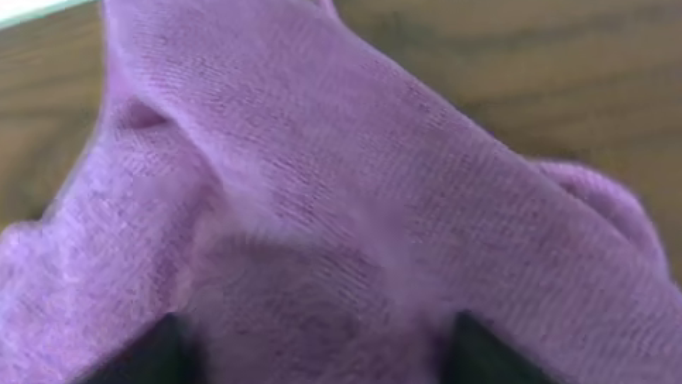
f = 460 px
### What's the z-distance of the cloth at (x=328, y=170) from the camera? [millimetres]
The cloth at (x=328, y=170) sits about 99 mm away.

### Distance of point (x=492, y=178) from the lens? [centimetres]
Estimated at 10.4 cm.

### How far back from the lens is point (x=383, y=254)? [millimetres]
Approximately 96 mm.

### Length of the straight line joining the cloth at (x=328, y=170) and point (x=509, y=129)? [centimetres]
My estimate is 10.1 cm.

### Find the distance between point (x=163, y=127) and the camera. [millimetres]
About 110 mm from the camera.

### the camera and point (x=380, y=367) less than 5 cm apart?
nope

